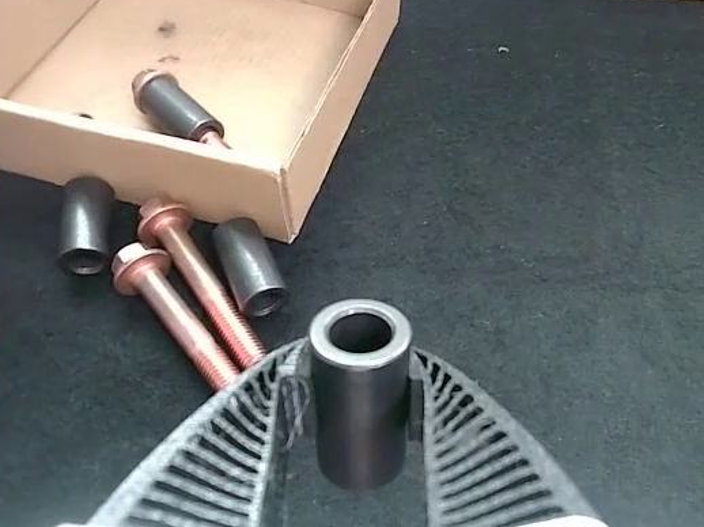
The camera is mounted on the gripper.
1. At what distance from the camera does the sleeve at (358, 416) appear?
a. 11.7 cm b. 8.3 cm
a
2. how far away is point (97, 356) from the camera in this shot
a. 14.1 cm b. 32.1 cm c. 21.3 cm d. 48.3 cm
c
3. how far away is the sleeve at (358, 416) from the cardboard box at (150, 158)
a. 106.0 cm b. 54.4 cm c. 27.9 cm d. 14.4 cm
d
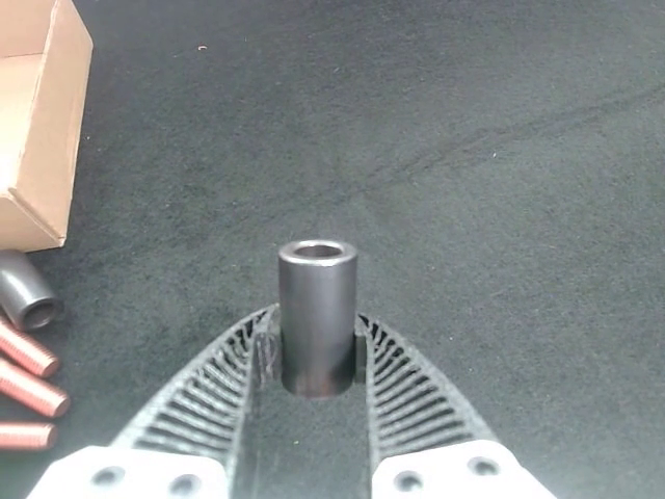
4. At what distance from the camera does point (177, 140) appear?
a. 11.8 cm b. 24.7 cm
b
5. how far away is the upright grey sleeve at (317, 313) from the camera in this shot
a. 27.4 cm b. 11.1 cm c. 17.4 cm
b
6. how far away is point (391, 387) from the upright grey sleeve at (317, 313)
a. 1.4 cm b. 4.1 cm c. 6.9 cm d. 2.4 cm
d
